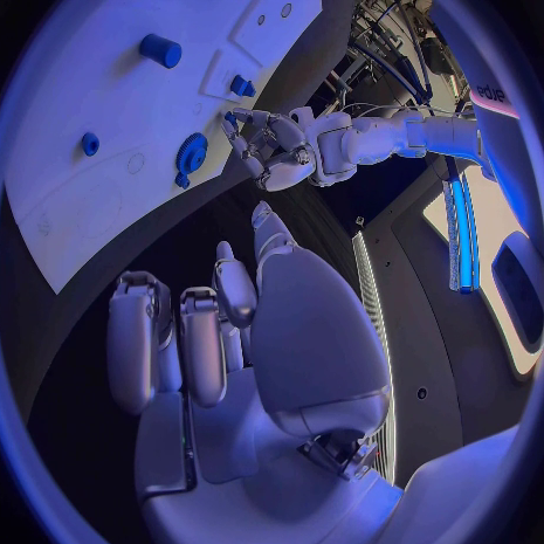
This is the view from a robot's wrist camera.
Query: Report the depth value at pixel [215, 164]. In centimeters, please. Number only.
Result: 31.8
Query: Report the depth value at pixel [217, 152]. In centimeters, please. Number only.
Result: 28.8
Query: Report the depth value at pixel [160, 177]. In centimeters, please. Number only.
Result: 18.6
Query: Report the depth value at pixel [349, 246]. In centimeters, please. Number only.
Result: 245.8
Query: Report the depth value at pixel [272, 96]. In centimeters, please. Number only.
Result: 29.1
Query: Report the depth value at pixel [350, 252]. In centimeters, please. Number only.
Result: 239.2
